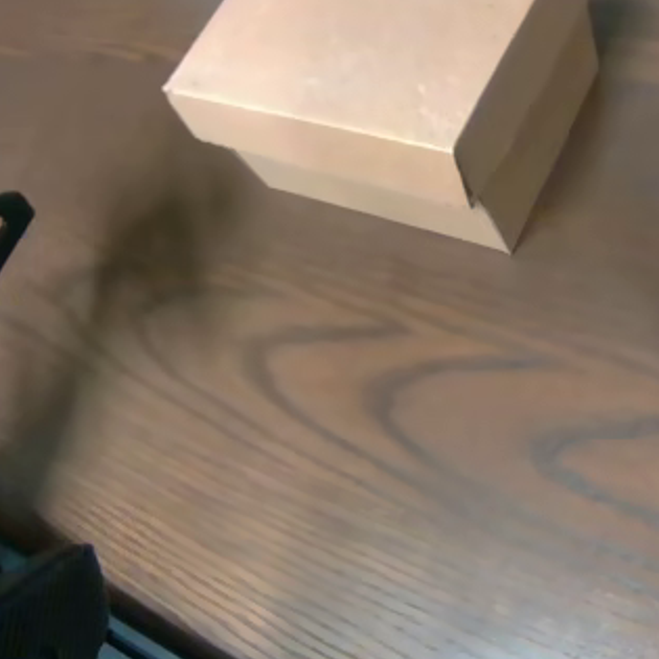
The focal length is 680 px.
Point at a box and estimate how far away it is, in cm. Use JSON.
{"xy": [390, 84], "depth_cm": 32.4}
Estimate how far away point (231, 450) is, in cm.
41.0
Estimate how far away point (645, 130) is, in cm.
38.6
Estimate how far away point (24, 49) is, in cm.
67.6
